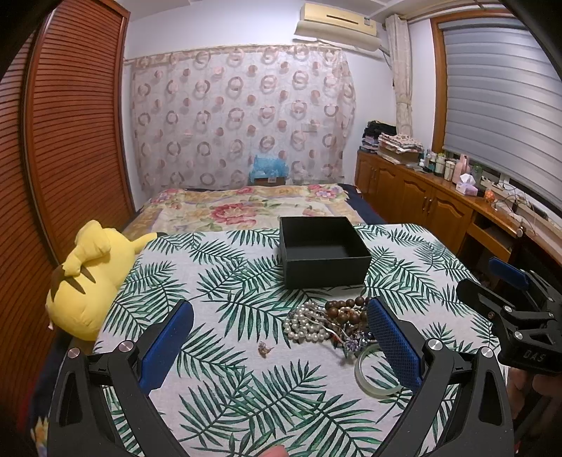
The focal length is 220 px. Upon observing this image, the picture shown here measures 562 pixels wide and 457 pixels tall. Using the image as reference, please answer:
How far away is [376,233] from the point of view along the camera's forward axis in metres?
0.463

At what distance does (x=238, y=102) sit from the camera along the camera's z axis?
68.80 inches

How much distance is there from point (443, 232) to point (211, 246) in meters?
1.435

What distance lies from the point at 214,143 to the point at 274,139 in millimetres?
602

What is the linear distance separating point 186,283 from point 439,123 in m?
2.193

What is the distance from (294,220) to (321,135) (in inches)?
76.75

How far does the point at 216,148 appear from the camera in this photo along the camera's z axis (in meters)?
1.934

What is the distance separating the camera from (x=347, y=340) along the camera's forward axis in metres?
0.221

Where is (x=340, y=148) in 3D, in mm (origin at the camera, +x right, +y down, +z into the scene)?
(636, -962, 2081)

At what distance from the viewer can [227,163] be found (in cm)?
203.5

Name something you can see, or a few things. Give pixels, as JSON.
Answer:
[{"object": "window blind", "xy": [498, 105]}]

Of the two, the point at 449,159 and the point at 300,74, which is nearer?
the point at 449,159

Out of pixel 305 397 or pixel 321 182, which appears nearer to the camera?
pixel 305 397

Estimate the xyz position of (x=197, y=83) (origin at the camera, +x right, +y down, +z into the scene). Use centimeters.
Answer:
(-78.7, -148.3, 155.6)

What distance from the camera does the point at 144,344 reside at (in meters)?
0.067

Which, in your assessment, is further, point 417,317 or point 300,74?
point 300,74

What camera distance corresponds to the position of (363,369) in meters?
0.206

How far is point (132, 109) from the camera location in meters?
1.517
